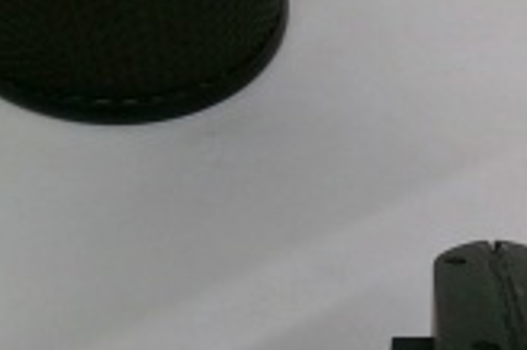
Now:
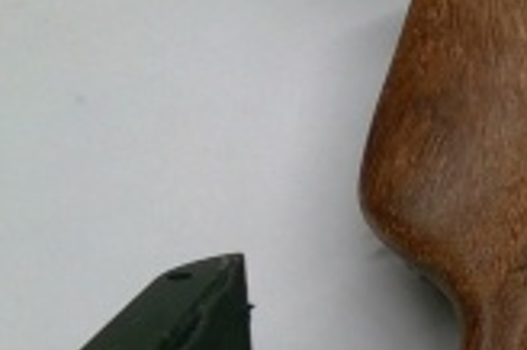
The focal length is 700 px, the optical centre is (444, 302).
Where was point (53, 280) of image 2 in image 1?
out of view
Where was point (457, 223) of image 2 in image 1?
out of view
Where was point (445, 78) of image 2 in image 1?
out of view
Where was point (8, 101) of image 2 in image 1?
out of view
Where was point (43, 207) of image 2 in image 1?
out of view
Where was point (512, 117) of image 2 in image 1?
out of view
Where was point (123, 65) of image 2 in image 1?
out of view
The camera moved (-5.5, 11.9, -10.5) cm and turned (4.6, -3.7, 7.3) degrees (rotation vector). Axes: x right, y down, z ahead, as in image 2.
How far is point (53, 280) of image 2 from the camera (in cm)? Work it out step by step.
Match in image 1: out of view, so can't triangulate
Depth ≈ 17.5 cm
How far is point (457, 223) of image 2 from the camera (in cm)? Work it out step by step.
Match in image 1: out of view, so can't triangulate
Depth ≈ 15.6 cm
